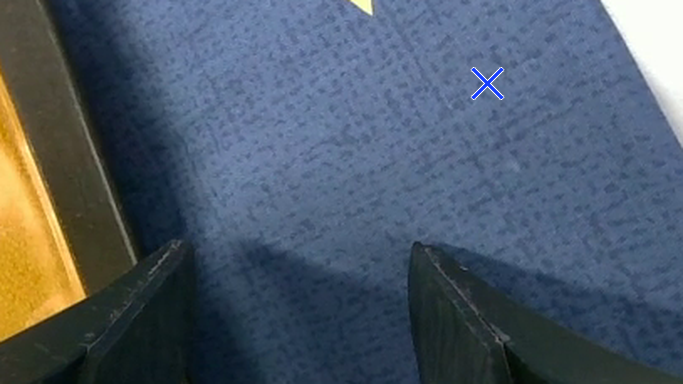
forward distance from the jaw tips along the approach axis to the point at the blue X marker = 2.4 centimeters
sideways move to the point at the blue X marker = right 4.0 centimeters
